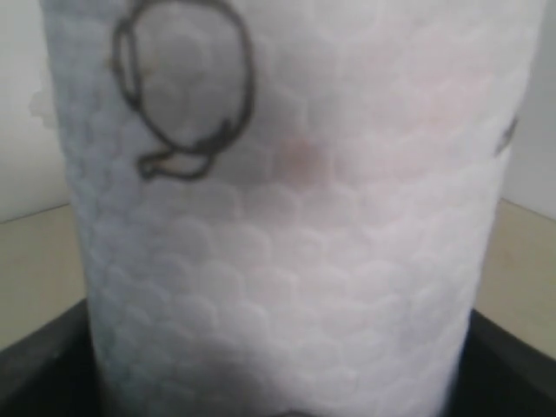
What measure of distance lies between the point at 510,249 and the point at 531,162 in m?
0.11

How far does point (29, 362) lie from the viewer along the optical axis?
87mm

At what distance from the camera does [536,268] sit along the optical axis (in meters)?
0.42

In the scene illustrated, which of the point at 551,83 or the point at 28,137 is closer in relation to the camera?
the point at 551,83

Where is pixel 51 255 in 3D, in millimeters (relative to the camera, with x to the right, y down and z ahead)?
(-268, 76, 515)

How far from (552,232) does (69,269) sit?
1.772 ft

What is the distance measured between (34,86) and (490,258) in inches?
22.08

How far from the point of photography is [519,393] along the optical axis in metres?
0.09

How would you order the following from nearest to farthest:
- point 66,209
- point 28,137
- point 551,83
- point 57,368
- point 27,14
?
point 57,368
point 551,83
point 27,14
point 28,137
point 66,209

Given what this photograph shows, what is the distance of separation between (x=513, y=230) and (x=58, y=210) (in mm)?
597

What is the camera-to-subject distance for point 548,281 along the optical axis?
1.330ft

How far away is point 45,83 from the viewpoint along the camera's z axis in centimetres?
53.7

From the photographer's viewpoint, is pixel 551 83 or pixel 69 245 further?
pixel 69 245

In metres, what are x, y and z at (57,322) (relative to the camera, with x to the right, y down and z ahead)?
(-0.050, 0.030, 0.098)

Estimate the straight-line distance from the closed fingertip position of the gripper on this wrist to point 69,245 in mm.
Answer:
487

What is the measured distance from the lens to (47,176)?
1.928 feet

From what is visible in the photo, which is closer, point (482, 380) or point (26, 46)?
point (482, 380)

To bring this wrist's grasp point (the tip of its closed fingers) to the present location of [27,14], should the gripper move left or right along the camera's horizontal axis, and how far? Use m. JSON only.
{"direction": "left", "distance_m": 0.285}

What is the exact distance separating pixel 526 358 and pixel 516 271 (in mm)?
384

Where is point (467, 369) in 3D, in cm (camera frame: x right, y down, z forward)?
(4.3, 4.0, 9.8)

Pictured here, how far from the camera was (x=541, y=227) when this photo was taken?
49.0 cm

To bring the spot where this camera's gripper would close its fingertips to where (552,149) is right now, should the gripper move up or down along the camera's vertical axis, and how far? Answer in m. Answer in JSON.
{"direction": "up", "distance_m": 0.077}

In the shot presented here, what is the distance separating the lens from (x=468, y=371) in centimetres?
9.8

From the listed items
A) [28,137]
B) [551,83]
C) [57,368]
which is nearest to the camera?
[57,368]

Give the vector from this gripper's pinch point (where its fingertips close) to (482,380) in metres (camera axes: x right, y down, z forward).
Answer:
(0.047, 0.010, -0.024)

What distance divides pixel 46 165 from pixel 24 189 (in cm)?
4.3

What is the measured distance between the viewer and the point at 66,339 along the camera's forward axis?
9.7 cm
